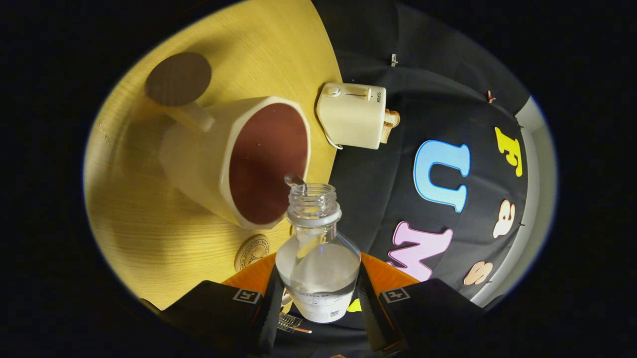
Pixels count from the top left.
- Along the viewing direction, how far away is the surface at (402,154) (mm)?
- The surface at (402,154) sits about 614 mm away.
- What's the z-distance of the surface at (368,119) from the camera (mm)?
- 333 mm, roughly.
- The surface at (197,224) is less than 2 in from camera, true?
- No.
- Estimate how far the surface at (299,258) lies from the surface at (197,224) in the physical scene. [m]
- ~0.134 m
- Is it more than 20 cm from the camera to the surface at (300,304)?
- No.
